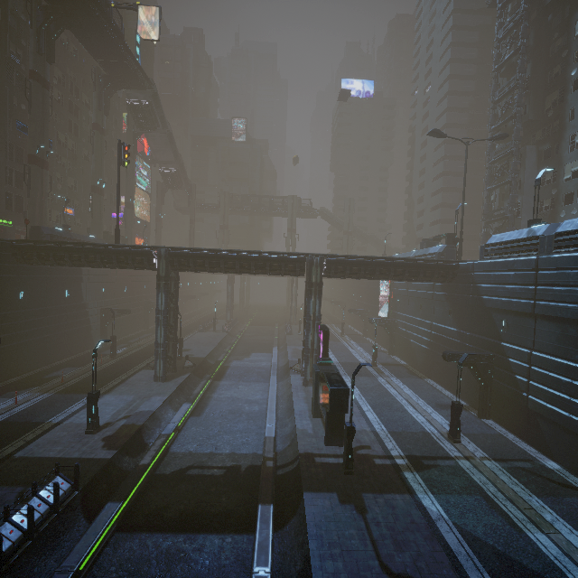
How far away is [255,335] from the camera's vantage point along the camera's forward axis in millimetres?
54250

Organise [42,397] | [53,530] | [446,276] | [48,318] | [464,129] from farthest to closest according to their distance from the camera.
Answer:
[464,129], [48,318], [446,276], [42,397], [53,530]

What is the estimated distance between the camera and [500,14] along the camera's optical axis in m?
38.6

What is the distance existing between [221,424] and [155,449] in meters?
5.32

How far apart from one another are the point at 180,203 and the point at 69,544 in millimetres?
68984

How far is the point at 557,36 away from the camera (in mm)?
32844

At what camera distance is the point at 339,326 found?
205 feet

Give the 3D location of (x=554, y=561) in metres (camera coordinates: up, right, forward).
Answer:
(-9.93, 9.67, 10.54)

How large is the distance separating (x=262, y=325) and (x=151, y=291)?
24398mm

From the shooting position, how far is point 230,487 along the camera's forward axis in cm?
1502

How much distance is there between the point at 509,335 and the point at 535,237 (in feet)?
22.4

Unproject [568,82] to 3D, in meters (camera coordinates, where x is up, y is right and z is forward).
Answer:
(22.39, 30.33, 31.36)

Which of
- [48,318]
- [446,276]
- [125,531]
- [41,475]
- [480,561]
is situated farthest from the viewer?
[48,318]

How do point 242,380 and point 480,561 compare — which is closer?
point 480,561

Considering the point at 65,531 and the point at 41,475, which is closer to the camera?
the point at 65,531

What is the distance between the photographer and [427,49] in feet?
210

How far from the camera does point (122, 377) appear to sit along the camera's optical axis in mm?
26766

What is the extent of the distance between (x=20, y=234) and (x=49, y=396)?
2796 cm

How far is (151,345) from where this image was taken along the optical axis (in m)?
39.2

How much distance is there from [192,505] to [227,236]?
62.0 m

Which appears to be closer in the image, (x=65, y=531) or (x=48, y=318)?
(x=65, y=531)

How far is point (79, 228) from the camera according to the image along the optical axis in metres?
49.0

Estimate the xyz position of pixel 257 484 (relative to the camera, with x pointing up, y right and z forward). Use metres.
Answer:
(-10.35, -1.65, 15.30)
